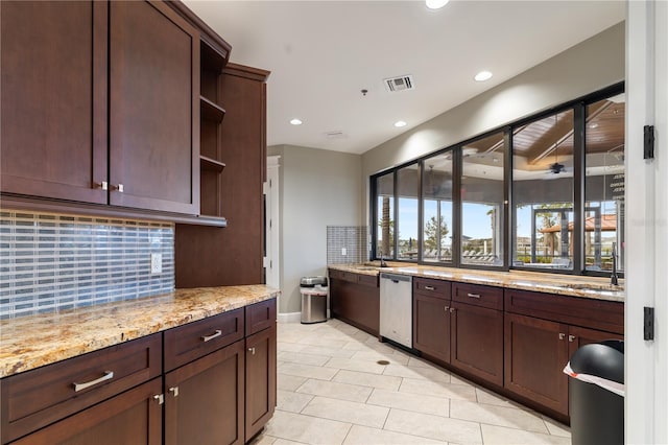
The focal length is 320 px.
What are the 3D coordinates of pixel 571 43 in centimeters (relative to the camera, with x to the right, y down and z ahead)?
(178, -134, 241)

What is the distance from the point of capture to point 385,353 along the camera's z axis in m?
3.62

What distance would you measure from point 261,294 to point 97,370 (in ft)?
3.30

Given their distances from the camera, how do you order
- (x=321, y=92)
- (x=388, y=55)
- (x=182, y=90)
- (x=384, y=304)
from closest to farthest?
(x=182, y=90), (x=388, y=55), (x=321, y=92), (x=384, y=304)

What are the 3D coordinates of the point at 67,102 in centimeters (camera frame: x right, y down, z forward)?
(-103, -46, 124)

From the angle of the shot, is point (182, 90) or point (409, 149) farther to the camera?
point (409, 149)

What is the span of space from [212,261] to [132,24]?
1457 millimetres

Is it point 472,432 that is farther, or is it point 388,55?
point 388,55

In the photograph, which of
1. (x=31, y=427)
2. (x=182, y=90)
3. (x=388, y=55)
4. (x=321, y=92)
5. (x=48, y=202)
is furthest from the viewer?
(x=321, y=92)

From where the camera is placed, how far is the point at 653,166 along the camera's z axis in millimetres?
921

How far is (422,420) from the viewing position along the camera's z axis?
2252 mm

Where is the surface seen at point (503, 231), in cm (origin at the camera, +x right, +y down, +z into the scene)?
(169, 9, 320)

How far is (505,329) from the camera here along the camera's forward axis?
2.49 meters

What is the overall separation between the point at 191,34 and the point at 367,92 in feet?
6.09

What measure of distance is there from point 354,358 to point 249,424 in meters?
1.76

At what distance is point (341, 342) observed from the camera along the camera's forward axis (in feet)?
13.1

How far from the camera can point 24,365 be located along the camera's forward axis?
88 cm

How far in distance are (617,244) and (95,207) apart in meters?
3.25

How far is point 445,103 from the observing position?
11.6 ft

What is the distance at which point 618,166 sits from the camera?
2.39m

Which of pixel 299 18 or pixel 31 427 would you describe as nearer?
pixel 31 427

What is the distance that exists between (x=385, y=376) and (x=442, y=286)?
99cm

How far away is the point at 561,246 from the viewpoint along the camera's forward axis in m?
2.75
